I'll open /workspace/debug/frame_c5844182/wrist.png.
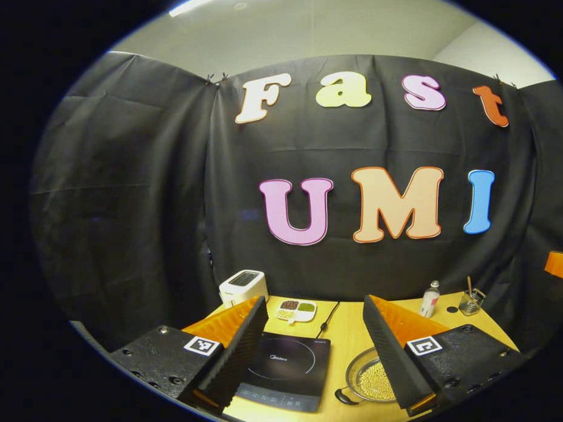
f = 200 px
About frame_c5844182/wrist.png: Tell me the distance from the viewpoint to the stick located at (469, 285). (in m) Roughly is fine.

Approximately 0.42 meters

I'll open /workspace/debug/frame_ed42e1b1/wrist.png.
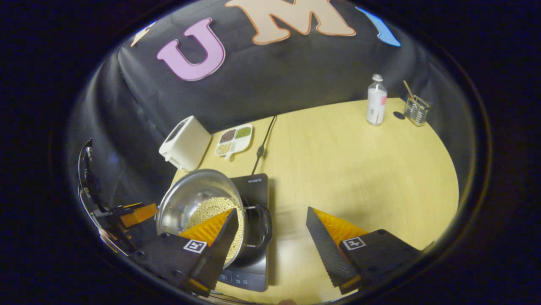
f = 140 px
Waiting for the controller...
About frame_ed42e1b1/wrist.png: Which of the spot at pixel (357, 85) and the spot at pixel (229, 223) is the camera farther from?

The spot at pixel (357, 85)

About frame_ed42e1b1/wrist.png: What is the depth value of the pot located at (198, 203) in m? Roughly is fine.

Approximately 0.26 meters

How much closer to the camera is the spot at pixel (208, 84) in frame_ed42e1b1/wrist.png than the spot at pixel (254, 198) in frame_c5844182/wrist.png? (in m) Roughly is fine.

0.45 meters

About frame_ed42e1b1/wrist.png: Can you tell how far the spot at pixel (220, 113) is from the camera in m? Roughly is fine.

Approximately 0.48 meters

